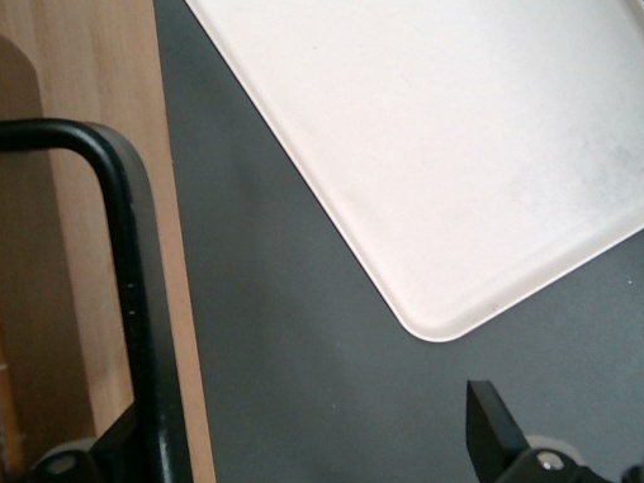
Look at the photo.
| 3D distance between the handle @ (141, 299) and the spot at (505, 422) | 3 in |
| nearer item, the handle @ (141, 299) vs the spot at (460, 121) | the handle @ (141, 299) |
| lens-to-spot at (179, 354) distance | 8 in |
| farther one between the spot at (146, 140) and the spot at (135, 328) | the spot at (146, 140) |
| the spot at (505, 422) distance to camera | 4 in |
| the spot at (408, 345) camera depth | 16 in |
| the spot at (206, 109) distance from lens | 15 in |
